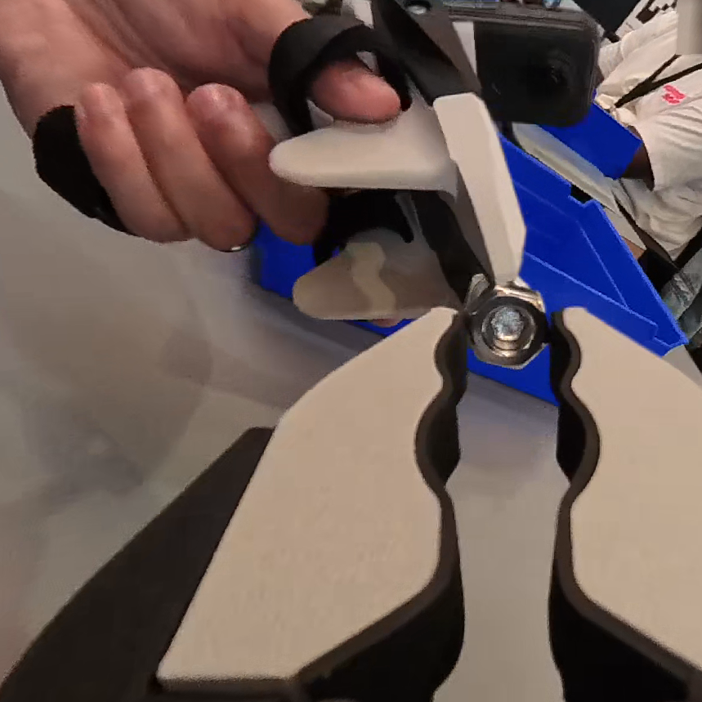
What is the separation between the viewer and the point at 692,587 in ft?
0.209

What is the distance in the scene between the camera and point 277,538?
81mm

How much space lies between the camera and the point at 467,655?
0.281 m

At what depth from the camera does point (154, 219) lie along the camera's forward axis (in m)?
0.223

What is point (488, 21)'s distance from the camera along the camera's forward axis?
258 millimetres

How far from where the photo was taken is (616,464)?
8.2cm

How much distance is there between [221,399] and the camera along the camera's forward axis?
328 mm

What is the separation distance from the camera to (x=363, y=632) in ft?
0.222
